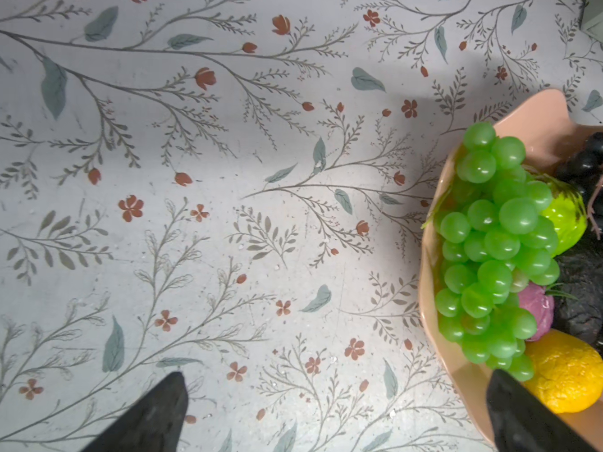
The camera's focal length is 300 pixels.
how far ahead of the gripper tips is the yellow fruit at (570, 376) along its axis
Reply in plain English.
Approx. 0.082 m.

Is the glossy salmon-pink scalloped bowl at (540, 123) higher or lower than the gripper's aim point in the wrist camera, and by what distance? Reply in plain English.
Just 0.038 m up.

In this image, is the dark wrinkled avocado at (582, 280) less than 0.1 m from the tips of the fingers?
no

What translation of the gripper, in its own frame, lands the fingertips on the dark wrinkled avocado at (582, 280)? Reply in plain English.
You'd move 0.195 m right, 0.063 m down and 0.127 m forward.

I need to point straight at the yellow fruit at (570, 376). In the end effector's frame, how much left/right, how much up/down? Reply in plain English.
Aligning the claw with the yellow fruit at (570, 376) in the tool frame takes 0.169 m right and 0.107 m down.

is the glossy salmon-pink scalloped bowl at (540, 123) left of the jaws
no

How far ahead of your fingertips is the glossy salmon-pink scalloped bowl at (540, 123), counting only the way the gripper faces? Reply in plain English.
Around 0.189 m forward.

